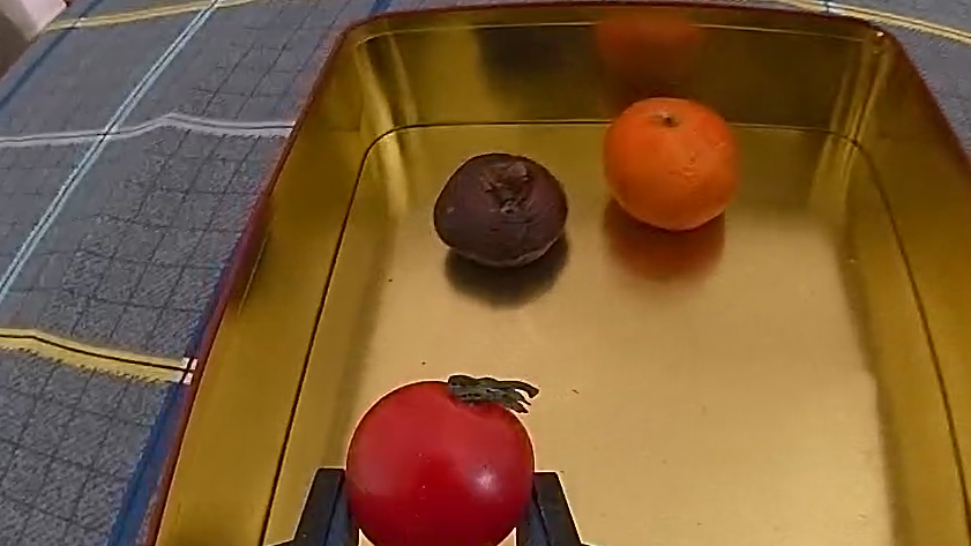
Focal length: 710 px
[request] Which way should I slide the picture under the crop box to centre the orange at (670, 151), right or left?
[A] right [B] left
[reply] B
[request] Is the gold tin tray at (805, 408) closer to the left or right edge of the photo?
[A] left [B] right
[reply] B
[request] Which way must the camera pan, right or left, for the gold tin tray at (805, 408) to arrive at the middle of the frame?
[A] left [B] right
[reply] B
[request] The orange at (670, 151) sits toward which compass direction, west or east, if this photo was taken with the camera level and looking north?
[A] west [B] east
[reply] B
